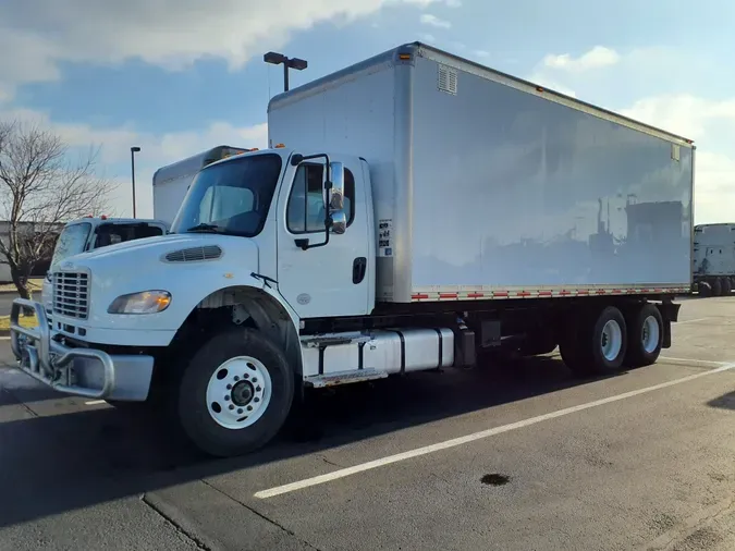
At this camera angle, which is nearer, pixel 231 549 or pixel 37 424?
pixel 231 549

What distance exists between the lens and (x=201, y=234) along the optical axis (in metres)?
5.97

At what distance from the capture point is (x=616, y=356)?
1023cm

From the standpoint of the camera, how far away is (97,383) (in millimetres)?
5020

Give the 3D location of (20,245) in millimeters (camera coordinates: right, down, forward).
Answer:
(-8783, -757, 15398)

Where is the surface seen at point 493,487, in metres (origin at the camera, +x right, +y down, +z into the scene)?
(0.99, 1.66, 4.78)

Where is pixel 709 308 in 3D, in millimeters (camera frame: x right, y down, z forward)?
(14711, 1429, 26203)

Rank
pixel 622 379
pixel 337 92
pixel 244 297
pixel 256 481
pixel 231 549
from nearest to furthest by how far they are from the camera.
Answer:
1. pixel 231 549
2. pixel 256 481
3. pixel 244 297
4. pixel 337 92
5. pixel 622 379

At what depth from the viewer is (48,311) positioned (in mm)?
6305

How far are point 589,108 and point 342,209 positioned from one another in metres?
5.27

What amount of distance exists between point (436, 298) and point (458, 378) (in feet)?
9.67

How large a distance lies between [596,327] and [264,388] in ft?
20.2

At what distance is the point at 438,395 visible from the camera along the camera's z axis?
8.27 metres

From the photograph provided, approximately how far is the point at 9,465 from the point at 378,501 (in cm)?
316

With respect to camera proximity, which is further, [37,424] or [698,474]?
[37,424]

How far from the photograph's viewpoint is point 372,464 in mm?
5312

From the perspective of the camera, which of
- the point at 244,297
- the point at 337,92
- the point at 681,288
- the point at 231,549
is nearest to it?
the point at 231,549

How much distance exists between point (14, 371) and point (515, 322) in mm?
7900

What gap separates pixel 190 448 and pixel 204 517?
1669 mm

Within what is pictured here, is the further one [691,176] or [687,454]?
[691,176]

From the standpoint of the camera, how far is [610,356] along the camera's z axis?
10219 millimetres

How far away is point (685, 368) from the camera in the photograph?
35.2 ft

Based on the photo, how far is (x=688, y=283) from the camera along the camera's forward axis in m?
12.0
